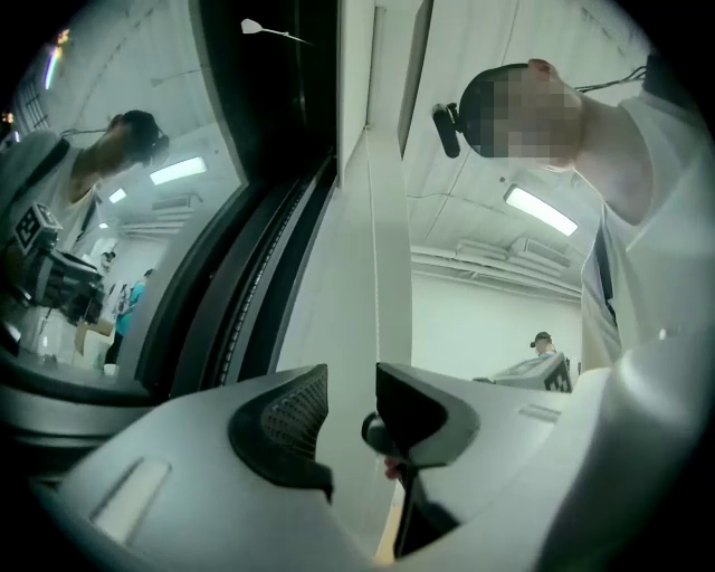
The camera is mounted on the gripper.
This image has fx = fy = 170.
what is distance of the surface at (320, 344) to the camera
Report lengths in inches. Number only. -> 11.0
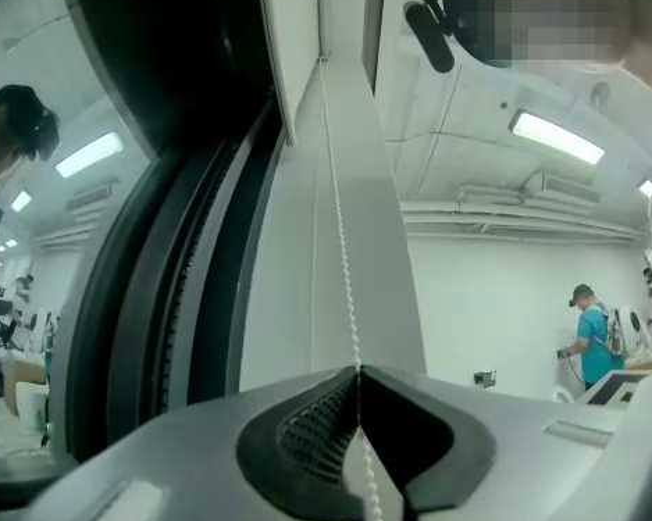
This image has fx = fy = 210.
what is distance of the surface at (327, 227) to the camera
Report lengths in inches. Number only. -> 12.7
